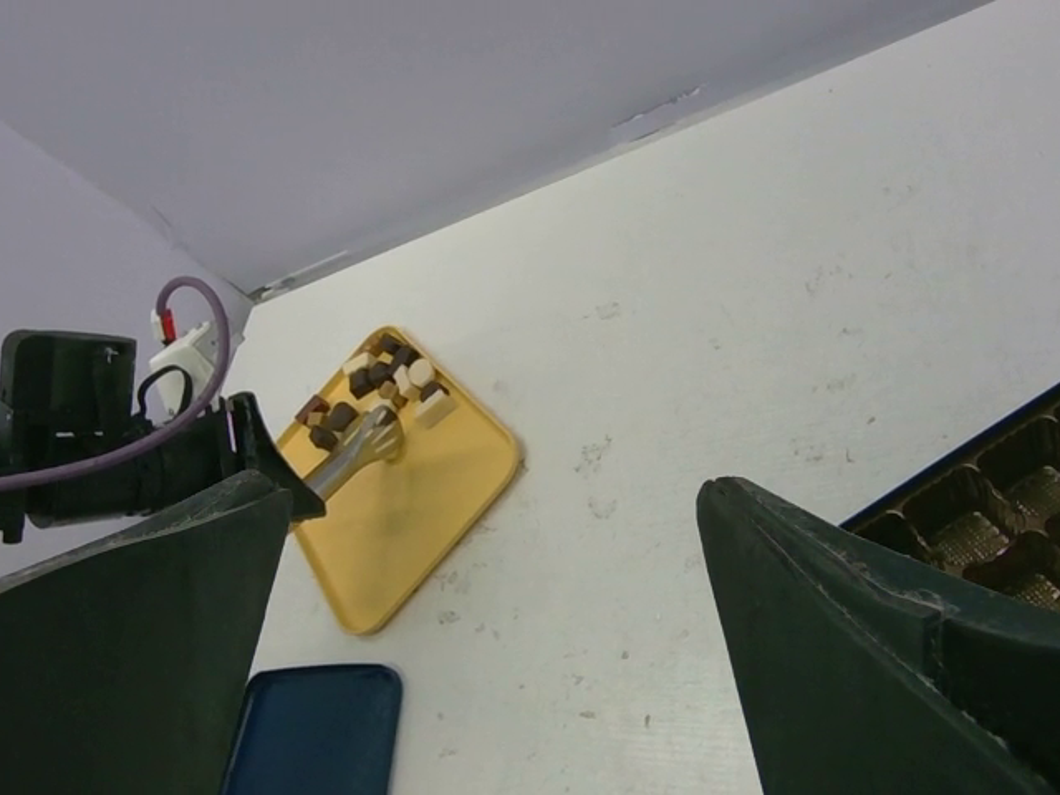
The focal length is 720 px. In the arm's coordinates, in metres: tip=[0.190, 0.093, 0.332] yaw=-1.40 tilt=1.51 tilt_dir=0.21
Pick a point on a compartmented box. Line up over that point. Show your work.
Compartmented box: at (1057, 514)
Spot straight below the gripper: (849, 737)
Gap right in the picture ~ 0.126 m
Gap up in the picture ~ 0.081 m
Picture right, in the arm's axes = (cos(yaw), sin(yaw)) = (cos(-1.40), sin(-1.40)) = (0.170, -0.985)
Picture up, in the arm's axes = (-sin(yaw), cos(yaw)) = (0.985, 0.170)
Move = gap right * picture right + gap up * picture up = 0.126 * (0.170, -0.985) + 0.081 * (0.985, 0.170) = (0.101, -0.110) m
New position = tip + move = (0.190, 0.093) + (0.101, -0.110) = (0.291, -0.017) m
Distance to move = sqrt(0.101**2 + (-0.110)**2) = 0.149 m
Lined up before the move (within 0.02 m)? 0.149 >= 0.02, so no
